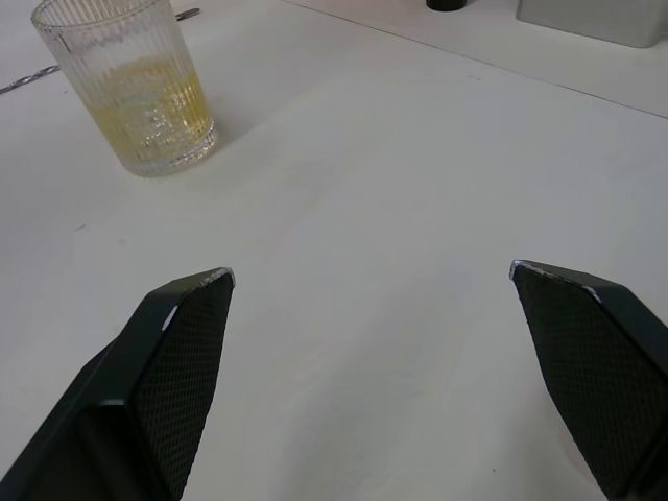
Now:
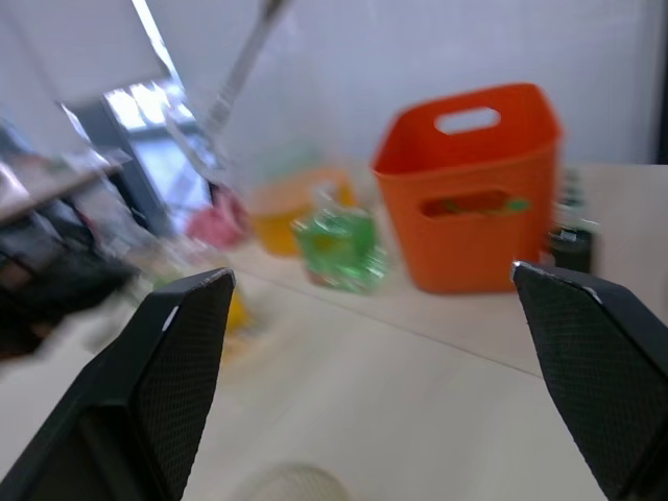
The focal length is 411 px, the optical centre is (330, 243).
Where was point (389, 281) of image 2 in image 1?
out of view
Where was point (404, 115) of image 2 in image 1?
out of view
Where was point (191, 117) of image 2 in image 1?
out of view
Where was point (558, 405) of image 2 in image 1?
on the gripper
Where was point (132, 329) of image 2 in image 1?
on the gripper
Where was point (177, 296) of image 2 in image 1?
on the gripper
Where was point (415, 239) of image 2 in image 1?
out of view
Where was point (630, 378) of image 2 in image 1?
on the gripper
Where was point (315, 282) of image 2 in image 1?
out of view
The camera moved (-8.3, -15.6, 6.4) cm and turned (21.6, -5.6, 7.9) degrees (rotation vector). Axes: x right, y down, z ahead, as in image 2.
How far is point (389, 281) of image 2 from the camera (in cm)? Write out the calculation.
In image 1: out of view, so can't triangulate
Depth ≈ 49.3 cm
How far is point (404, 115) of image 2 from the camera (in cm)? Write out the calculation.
In image 1: out of view, so can't triangulate
Depth ≈ 55.6 cm
